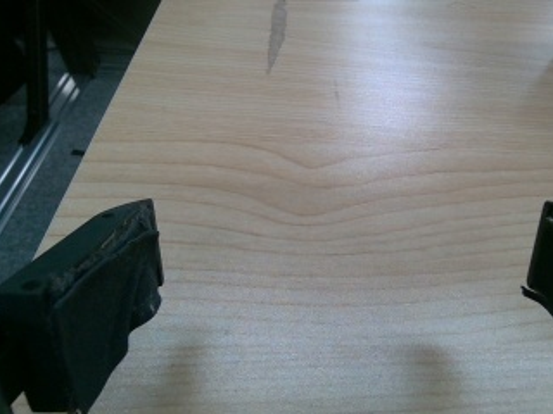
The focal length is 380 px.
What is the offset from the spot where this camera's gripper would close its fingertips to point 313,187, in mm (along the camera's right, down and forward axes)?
(-4, -10, 35)

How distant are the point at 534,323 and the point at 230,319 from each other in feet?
0.32

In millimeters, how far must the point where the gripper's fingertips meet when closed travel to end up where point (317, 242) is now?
23

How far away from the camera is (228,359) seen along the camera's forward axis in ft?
0.35

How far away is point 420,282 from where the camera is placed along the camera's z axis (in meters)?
0.12

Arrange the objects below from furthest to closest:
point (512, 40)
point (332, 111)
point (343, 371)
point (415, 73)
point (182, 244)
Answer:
point (512, 40), point (415, 73), point (332, 111), point (182, 244), point (343, 371)

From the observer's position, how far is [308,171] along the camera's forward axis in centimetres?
15.0

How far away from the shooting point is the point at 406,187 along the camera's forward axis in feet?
0.48

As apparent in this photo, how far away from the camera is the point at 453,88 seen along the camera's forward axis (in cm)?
18.9

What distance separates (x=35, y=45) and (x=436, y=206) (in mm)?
786

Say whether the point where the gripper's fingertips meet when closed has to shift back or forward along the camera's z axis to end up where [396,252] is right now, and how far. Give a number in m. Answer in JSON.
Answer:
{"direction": "forward", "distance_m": 0.019}

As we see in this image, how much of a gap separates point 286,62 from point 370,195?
0.09 meters

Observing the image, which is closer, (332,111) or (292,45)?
(332,111)

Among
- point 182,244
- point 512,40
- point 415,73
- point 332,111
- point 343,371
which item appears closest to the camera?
point 343,371

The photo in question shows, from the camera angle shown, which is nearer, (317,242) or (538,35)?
(317,242)

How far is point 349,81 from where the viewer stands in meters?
0.19

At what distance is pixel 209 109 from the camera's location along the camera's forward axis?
0.17m

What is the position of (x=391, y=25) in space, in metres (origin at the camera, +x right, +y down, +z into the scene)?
(0.071, -0.113, 0.226)

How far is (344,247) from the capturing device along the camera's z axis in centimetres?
13.0

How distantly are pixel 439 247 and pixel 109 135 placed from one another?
137mm

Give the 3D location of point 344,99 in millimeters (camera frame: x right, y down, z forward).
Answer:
(33, -52, 179)

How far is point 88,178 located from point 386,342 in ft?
0.39

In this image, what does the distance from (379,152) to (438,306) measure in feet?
0.23

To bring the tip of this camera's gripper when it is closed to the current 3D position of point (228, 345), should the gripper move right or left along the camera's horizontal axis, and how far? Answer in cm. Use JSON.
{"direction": "left", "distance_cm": 3.2}

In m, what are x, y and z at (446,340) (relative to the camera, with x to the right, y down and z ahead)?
(0.052, 0.041, 0.111)

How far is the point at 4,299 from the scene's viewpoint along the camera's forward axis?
0.06m
